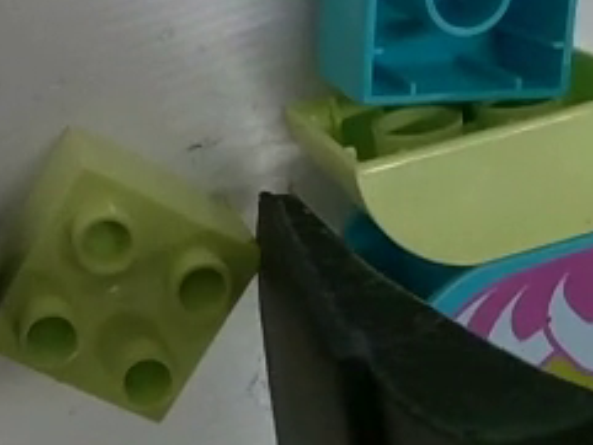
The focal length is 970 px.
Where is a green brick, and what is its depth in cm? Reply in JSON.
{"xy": [124, 266], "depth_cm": 13.3}
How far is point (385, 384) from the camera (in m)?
0.075
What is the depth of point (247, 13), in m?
0.151
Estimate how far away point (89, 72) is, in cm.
14.9
